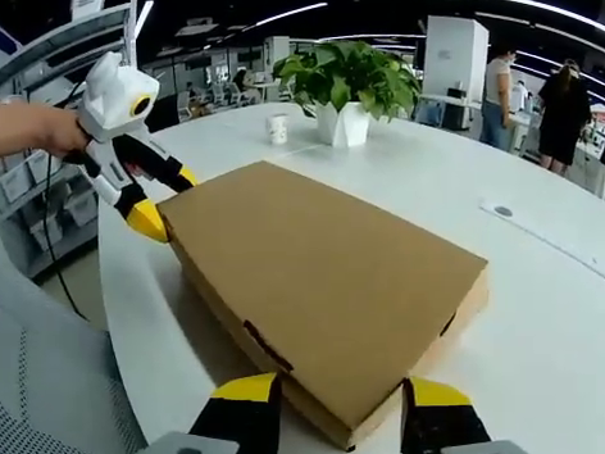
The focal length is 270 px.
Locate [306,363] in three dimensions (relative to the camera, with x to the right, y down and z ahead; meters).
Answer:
(0.001, 0.060, 0.108)

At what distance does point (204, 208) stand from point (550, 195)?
766 mm

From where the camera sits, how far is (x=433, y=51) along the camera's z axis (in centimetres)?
424.0

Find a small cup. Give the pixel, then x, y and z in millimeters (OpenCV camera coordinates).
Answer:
[277,128], at (-77, -285, 750)

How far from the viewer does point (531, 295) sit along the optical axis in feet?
0.775

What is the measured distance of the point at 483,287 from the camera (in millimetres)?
152

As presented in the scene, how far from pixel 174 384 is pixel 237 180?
220mm

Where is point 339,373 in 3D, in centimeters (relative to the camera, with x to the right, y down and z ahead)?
(1.4, 6.2, 10.2)

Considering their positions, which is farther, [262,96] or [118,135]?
[262,96]

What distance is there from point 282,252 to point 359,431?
0.123m

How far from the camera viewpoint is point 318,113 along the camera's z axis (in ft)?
2.302

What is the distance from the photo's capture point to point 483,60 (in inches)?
159.31

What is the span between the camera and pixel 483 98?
207.3cm

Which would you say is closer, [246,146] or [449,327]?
[449,327]

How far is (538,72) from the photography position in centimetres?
371.1

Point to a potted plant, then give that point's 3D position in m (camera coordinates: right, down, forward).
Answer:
(348,87), at (0.093, -0.316, 0.549)

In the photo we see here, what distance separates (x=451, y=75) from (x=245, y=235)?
231.07 inches

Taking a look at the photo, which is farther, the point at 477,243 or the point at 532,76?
the point at 532,76

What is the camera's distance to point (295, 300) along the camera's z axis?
0.465 ft
